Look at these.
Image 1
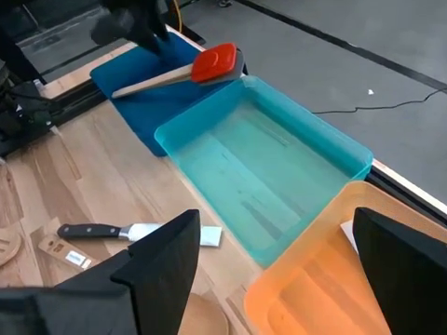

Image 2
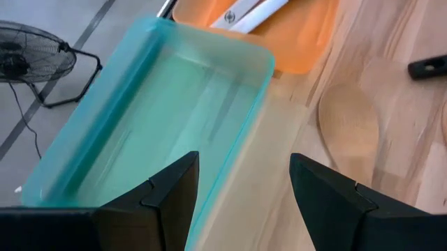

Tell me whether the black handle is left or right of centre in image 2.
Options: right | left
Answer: right
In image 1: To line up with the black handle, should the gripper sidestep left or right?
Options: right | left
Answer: left
